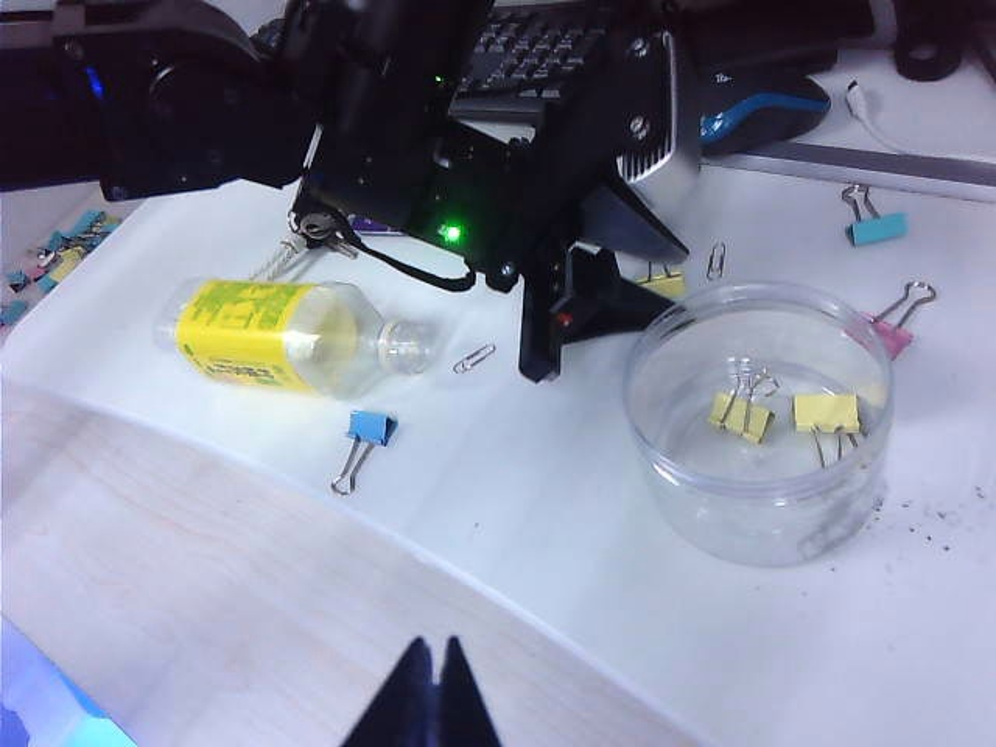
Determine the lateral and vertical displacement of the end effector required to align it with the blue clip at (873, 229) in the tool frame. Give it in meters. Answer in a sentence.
It's 0.190 m to the right and 0.047 m down in the gripper's frame.
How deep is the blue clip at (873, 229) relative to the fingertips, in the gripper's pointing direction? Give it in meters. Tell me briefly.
0.290 m in the pointing direction.
